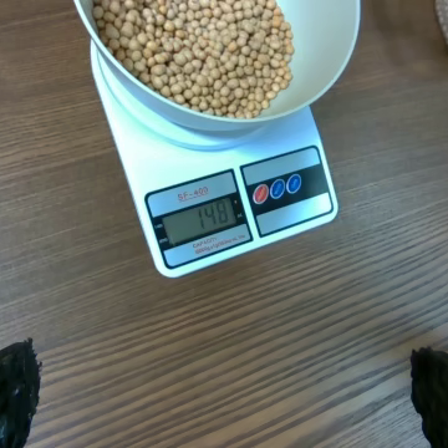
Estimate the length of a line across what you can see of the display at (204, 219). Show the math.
True size ≈ 5.1 cm
Edges: (166, 232), (232, 210)
Size in pixels = sqrt((232 - 166)^2 + (232 - 210)^2) = 70 px
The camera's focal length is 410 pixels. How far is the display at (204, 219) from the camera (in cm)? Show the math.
Distance = focal length * true size / size in pixels = 410 * 5.1 / 70 = 29.9 cm
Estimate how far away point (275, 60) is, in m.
0.284
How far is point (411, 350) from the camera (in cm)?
34.8
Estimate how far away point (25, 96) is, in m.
0.283
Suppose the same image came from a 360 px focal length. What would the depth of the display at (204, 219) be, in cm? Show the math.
Distance = focal length * true size / size in pixels = 360 * 5.1 / 70 = 26.2 cm
